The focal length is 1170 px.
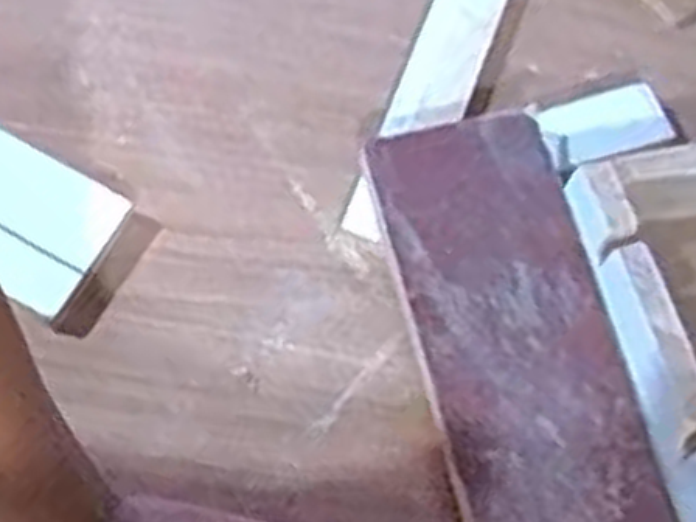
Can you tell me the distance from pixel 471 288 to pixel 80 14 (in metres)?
0.279

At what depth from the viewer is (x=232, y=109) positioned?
26.04 inches

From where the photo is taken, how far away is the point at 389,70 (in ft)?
2.245

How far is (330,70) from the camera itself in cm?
68.1

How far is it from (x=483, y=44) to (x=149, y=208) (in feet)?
0.720

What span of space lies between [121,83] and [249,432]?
0.711ft

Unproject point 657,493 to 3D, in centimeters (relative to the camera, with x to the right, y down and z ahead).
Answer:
(14.3, 10.9, 55.6)

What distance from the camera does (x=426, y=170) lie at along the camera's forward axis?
606mm

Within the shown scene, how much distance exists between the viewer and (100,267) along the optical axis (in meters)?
0.602

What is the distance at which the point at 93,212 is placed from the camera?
598mm

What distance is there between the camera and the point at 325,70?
26.76 inches

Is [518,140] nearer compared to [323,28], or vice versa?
[518,140]

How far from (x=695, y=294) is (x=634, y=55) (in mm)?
154

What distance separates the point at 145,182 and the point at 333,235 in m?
0.104

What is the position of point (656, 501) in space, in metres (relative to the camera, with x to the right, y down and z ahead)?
(0.142, 0.113, 0.556)

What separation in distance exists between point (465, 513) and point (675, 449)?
3.89 inches

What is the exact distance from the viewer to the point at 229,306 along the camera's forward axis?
600 mm

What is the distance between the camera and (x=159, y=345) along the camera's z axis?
58.4cm

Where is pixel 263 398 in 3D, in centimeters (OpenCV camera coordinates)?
(-4.3, 6.9, 58.0)
